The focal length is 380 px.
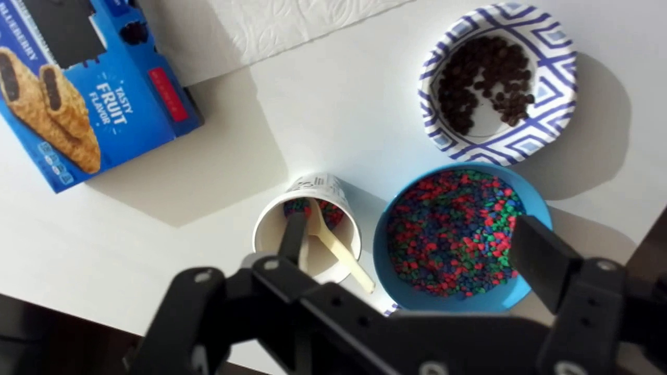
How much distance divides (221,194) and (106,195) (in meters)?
0.130

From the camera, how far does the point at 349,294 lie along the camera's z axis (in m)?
0.094

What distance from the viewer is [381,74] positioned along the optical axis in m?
0.390

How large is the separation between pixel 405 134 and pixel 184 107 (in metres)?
0.226

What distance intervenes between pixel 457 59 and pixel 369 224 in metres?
0.198

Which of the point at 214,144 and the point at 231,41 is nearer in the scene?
the point at 231,41

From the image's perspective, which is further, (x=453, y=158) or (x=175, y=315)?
(x=453, y=158)

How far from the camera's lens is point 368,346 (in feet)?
0.248

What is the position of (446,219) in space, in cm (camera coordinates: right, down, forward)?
(11.8, 3.1, 40.8)

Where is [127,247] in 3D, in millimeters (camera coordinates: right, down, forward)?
(-247, 68, 453)

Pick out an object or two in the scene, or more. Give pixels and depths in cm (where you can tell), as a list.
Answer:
- patterned paper bowl [560,104]: 37.1 cm
- pale spoon [346,263]

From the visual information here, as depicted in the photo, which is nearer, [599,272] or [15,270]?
[599,272]

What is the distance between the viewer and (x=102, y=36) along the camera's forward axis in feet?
1.108

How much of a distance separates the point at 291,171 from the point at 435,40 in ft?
0.657

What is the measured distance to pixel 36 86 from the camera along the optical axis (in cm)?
35.3

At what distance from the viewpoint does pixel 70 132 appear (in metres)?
0.367

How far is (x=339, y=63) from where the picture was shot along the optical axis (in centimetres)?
38.6

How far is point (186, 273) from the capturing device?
10.8cm
